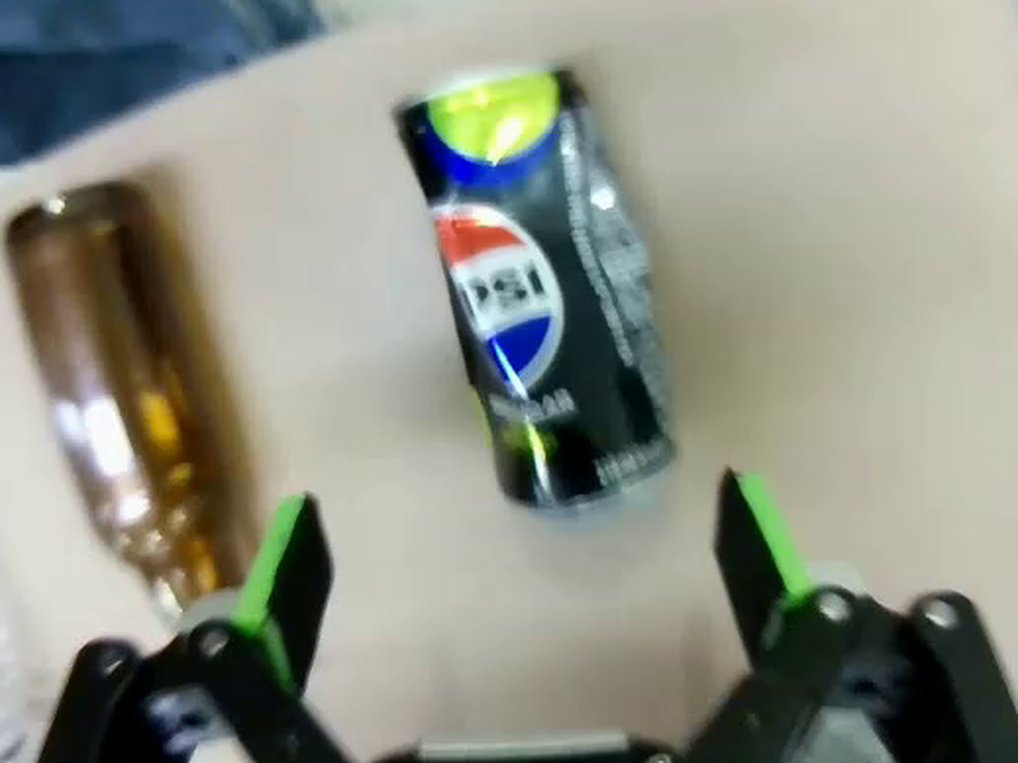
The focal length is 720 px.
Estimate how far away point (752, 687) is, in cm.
7.8
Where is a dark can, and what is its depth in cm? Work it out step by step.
Pixel: (542, 248)
Endpoints: (489, 72), (607, 495)
Apparent size = √((607 - 489)² + (495 - 72)²) = 439 px
Actual size ≈ 11.1 cm
Distance = focal length × actual size / apparent size = 720 × 11.1 / 439 = 18.2 cm
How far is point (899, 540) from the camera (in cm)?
22.0
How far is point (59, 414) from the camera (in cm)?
19.5
